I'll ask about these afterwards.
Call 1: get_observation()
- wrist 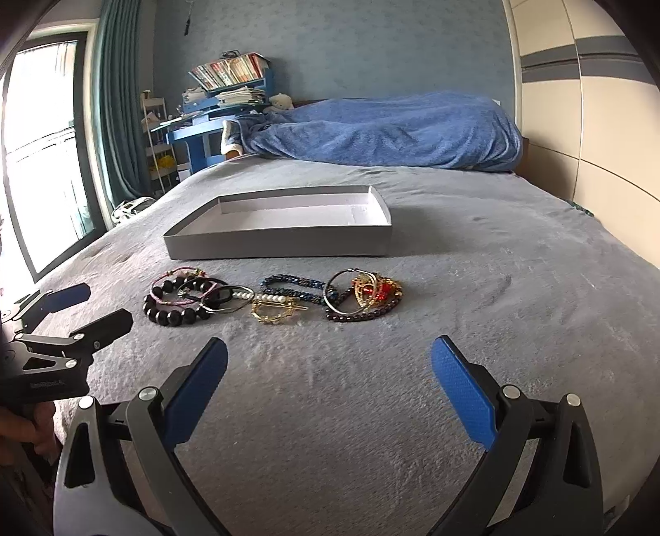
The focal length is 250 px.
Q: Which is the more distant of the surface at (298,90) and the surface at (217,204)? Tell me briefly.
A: the surface at (298,90)
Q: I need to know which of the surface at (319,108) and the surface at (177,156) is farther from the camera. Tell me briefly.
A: I'd go with the surface at (177,156).
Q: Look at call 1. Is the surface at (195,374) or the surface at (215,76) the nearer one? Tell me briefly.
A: The surface at (195,374) is closer.
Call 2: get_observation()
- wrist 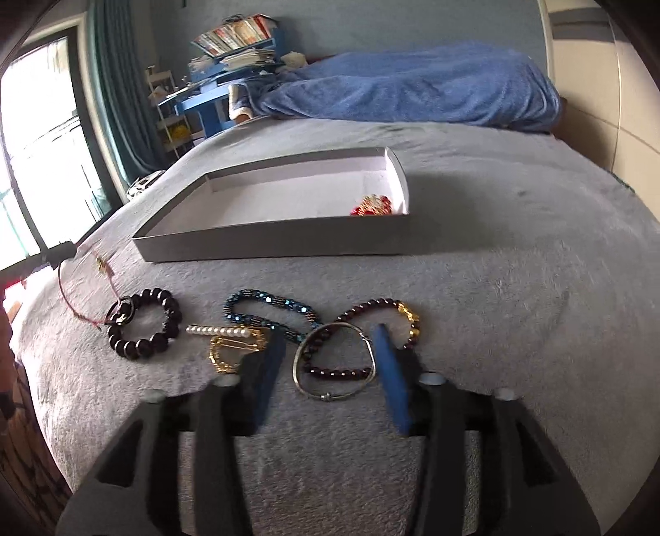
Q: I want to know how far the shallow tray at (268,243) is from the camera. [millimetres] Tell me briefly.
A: It's roughly 206 mm from the lens.
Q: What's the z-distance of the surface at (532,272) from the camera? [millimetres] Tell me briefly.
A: The surface at (532,272) sits about 158 mm away.
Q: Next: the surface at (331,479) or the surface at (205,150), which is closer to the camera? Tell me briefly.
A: The surface at (331,479) is nearer.
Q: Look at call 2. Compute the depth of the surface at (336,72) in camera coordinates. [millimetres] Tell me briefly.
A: Roughly 937 mm.
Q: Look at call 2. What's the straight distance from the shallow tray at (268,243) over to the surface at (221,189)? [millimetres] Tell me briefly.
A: They're about 238 mm apart.
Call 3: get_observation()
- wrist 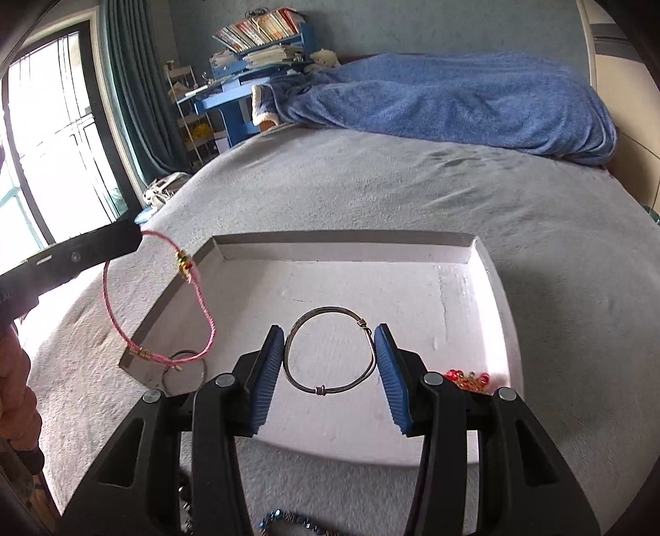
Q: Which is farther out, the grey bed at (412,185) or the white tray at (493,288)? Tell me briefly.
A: The grey bed, I'd say.
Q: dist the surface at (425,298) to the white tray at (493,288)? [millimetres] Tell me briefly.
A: My estimate is 60 mm.
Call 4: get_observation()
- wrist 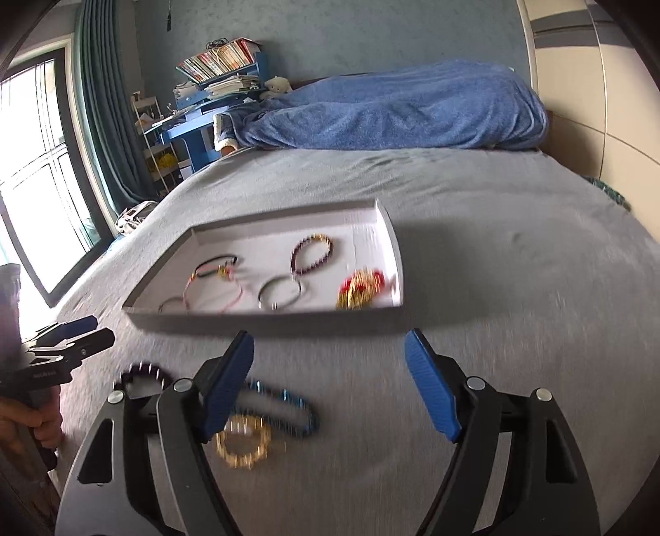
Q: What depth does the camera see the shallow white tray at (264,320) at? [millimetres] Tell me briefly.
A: Maybe 188 mm.
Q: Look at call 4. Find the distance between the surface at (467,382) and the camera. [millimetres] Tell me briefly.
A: Close to 70 mm.
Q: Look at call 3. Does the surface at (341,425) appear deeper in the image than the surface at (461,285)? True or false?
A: false
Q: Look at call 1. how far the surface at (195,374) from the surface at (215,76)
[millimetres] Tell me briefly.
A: Looks like 2108 mm.
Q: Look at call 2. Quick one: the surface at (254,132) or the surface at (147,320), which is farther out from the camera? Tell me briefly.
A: The surface at (254,132) is further away.
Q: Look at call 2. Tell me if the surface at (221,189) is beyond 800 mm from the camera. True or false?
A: false
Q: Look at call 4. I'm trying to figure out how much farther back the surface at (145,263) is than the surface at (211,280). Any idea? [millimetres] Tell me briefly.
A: The surface at (145,263) is 75 mm farther back.
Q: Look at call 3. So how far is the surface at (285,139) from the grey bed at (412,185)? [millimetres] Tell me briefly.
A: Close to 533 mm.
